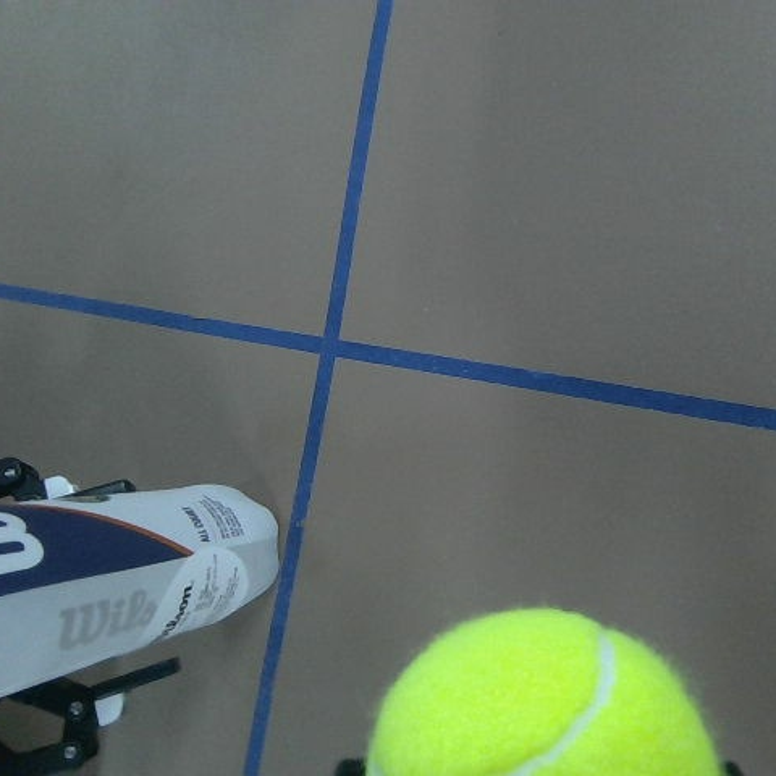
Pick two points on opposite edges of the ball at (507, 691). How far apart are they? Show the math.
Actual size ≈ 6.1 cm
Edge pixels: (388, 691), (686, 691)
Apparent size = 686 - 388 = 298 px
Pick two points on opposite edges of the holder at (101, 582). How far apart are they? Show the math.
Actual size ≈ 6.9 cm
Edge pixels: (97, 496), (122, 654)
Apparent size = √((122 - 97)² + (654 - 496)²) = 160 px
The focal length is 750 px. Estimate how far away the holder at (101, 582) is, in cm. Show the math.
Depth = focal length × actual size / apparent size = 750 × 6.9 / 160 = 32.3 cm
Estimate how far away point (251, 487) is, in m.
0.444
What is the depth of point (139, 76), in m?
0.489
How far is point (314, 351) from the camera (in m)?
0.436
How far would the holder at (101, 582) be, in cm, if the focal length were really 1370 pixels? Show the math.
Depth = focal length × actual size / apparent size = 1370 × 6.9 / 160 = 59.1 cm
